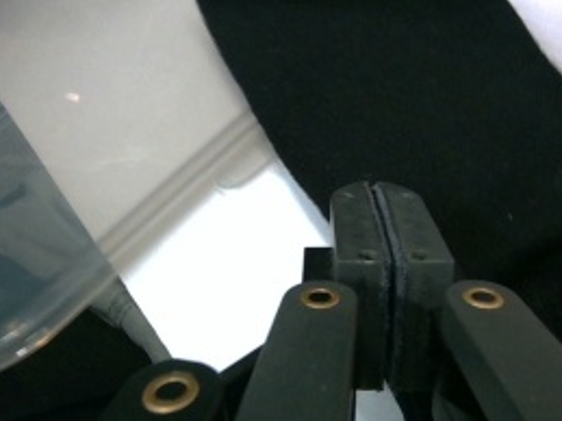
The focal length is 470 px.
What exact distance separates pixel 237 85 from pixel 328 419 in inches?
5.09

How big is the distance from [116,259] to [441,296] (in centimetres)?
10.1

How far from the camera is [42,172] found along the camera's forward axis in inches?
6.58

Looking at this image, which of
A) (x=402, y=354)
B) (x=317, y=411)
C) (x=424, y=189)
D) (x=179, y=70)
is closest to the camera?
(x=317, y=411)

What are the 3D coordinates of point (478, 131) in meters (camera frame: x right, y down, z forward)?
(0.049, -0.020, 0.111)

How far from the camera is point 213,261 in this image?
134 millimetres

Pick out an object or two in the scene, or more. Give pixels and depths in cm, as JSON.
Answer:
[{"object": "black cloth", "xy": [437, 70], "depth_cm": 12.8}]

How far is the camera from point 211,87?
16.3cm

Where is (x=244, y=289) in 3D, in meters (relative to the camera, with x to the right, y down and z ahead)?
(-0.009, 0.021, 0.128)

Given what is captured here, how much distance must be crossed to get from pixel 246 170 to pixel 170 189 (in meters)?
0.024

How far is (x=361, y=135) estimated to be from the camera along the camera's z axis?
12.3 centimetres

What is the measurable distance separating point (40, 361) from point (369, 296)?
10.4cm

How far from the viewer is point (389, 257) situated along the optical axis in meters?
0.077

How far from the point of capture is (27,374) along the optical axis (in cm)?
13.6

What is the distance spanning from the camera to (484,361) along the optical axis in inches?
2.16

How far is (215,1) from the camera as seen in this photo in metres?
0.174

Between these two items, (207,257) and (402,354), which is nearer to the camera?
(402,354)

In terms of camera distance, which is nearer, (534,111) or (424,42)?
(534,111)
